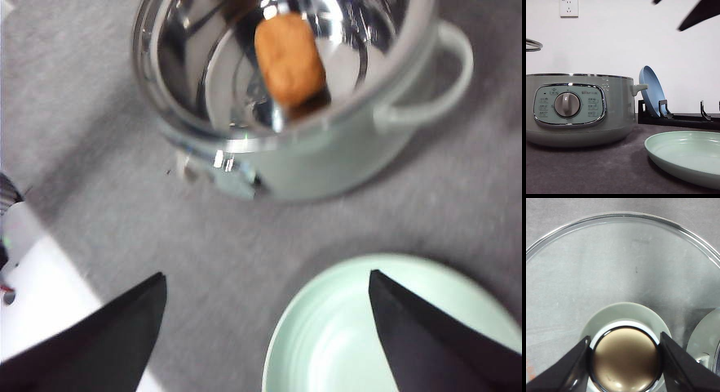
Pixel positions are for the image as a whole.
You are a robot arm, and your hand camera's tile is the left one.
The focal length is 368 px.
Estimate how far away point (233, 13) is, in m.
0.351
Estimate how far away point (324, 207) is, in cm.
35.3
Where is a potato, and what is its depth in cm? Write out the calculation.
Position in the image: (288, 59)
Endpoints: (275, 16), (302, 101)
Apparent size = √((302 − 275)² + (101 − 16)²) = 89 px
Real size ≈ 7.7 cm
Depth = focal length × real size ÷ apparent size = 368 × 7.7 ÷ 89 = 31.8 cm
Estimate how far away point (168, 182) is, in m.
0.423
